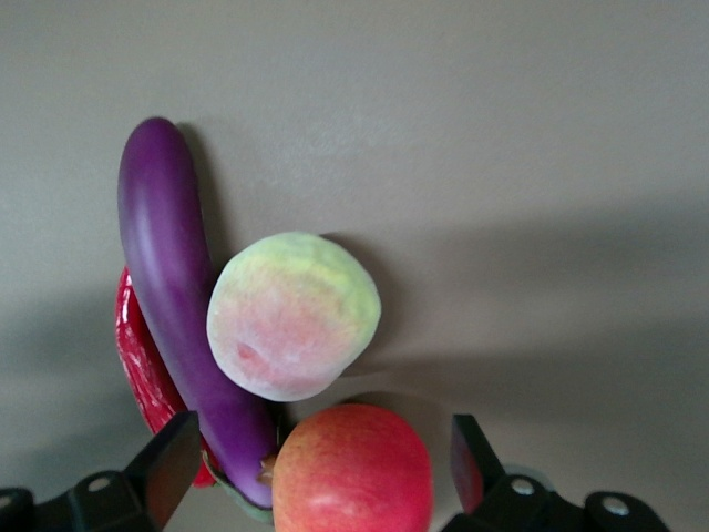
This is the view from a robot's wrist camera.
Operator: Find the true width of the peach at column 294, row 313.
Robot: 7.3 centimeters
Operator: So which is further, the peach at column 294, row 313 or the eggplant at column 161, row 224?
Robot: the eggplant
Operator: What is the distance between the camera and the red fruit at column 352, row 471?
Robot: 17.6 centimeters
